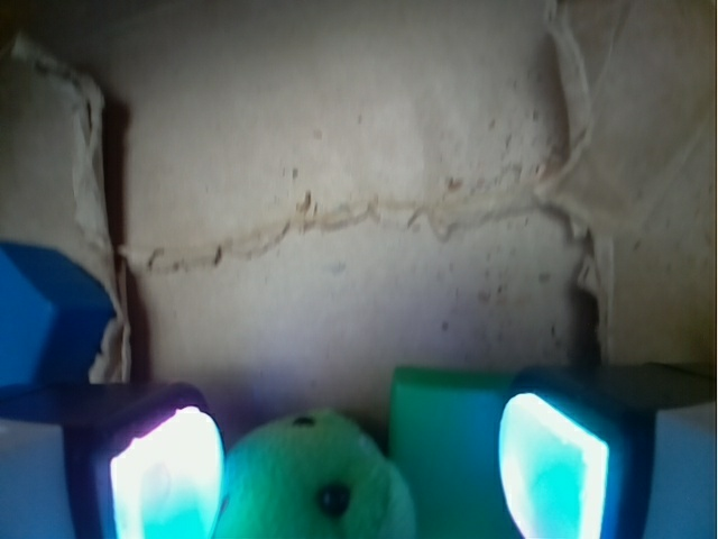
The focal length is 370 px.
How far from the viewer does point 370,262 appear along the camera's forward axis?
80mm

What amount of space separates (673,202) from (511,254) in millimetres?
33

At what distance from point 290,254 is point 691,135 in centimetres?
8.6

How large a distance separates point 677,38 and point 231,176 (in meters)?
0.099

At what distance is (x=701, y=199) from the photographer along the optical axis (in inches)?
2.59

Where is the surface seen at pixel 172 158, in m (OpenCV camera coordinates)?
(-0.041, -0.028, 0.089)

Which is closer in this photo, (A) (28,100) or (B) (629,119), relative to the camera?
(B) (629,119)

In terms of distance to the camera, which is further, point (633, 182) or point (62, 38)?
point (62, 38)

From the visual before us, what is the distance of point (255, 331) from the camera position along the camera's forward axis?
0.277ft

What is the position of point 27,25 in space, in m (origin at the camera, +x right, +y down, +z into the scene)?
(-0.093, -0.074, 0.095)

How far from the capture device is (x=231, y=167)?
0.086m

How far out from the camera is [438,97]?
7.8 cm

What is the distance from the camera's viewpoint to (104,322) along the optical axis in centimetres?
7.9

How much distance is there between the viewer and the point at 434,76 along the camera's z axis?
3.06 inches

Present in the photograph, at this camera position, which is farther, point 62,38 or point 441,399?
point 62,38

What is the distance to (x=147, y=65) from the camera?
91 mm

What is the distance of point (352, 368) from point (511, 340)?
3.3 cm

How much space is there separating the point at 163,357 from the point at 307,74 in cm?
7.5

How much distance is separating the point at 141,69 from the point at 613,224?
0.115m

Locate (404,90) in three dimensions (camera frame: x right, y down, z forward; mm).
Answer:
(14, -40, 79)

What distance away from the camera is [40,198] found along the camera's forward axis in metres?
0.094
